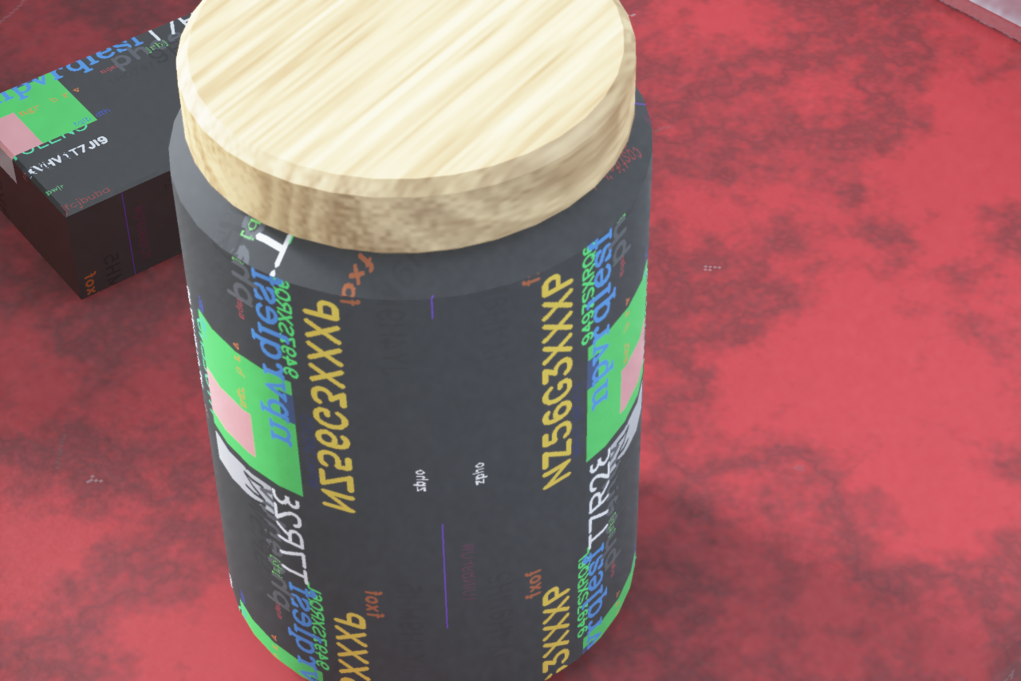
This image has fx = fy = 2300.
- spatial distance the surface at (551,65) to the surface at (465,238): 3 cm
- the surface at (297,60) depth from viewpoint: 37 cm
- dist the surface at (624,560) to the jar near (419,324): 10 cm
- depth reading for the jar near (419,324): 36 cm
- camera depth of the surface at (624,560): 44 cm
